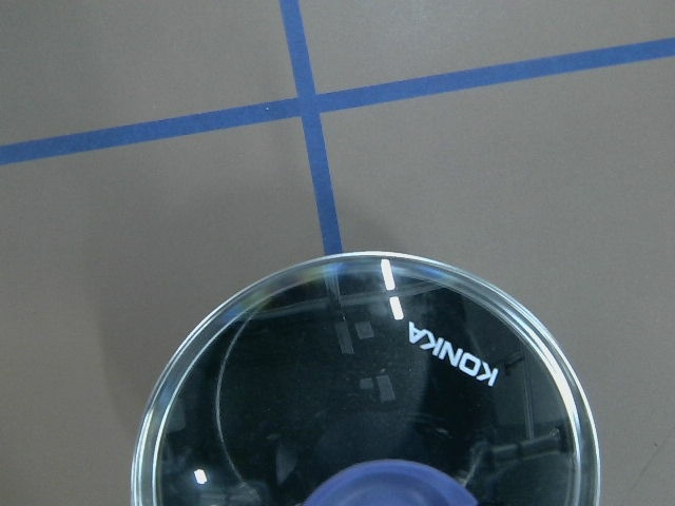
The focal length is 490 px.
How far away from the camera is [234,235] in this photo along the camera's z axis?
10.52 inches

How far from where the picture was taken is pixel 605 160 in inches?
10.82

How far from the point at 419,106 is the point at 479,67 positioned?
40 mm

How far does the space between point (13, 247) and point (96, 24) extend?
12.7 cm

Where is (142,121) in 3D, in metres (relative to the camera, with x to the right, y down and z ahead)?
(-0.104, -0.072, 0.262)

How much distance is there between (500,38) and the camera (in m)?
0.27

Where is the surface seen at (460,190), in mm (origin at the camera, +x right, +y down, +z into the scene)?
(68, -36, 272)

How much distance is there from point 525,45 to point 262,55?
0.14 meters

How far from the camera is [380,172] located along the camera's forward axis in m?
0.27

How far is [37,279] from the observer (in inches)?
10.38

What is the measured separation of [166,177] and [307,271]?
96 mm

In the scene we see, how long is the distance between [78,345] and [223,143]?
0.443 feet

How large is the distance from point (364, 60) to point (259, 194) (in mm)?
92

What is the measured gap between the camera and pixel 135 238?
265mm

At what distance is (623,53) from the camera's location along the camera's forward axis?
10.73 inches

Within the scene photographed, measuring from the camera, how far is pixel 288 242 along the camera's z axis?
26.9 cm

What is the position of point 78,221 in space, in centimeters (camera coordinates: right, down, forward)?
(-13.9, -1.8, 26.3)

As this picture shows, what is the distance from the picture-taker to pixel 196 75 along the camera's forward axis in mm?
263
